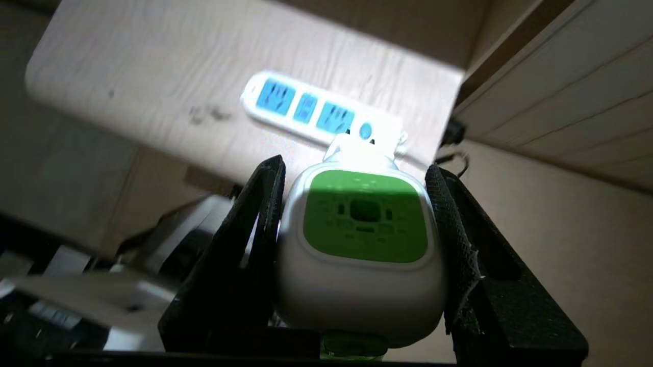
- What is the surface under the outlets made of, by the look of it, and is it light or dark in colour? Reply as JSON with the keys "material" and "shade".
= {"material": "wood", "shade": "light"}
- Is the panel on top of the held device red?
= No, it's green.
- Does the camera see the surface at (364, 210) from a shorter distance than the power strip at (316, 109)? (yes/no)
= yes
- how much further is the surface at (425, 125) than the surface at (533, 324) from the cam
Use m. Leave out the unit.
= 0.291
- i need the depth for the surface at (499, 213)
Use m. Leave out the unit.
= 1.099
- What's the camera's distance to the surface at (362, 204) in m? Leave out the unit.
= 0.091
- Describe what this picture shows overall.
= A black two-fingered gripper is holding a white, rounded device with a green panel on top. Beyond it, a white power strip with blue socket areas rests on a pale wooden surface. The scene is dimly lit, with darker clutter at the lower left.
